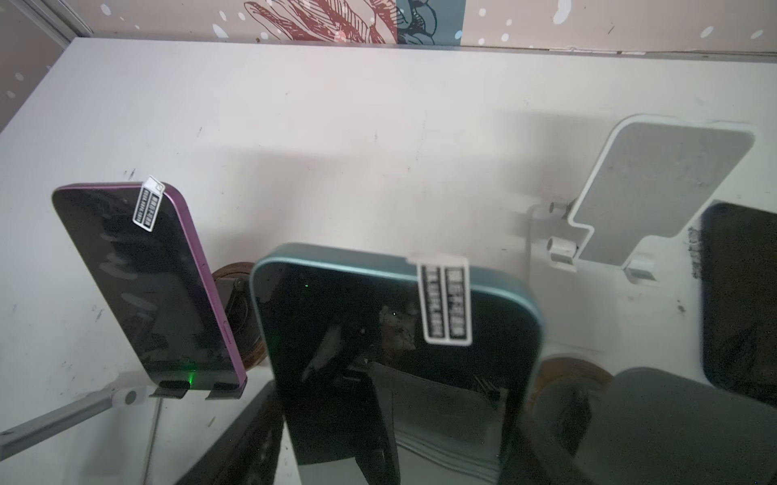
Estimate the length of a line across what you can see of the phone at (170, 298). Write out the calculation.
True size: about 14.7 cm
Opposite edges: (108, 183), (221, 392)
Apparent size = sqrt((221 - 108)^2 + (392 - 183)^2) = 238 px
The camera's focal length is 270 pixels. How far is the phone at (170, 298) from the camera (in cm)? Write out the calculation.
Depth = focal length * true size / apparent size = 270 * 14.7 / 238 = 16.7 cm
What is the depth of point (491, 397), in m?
0.071
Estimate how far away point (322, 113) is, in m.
0.329
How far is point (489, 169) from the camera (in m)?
0.281
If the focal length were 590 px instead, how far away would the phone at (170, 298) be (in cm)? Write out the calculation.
Depth = focal length * true size / apparent size = 590 * 14.7 / 238 = 36.4 cm
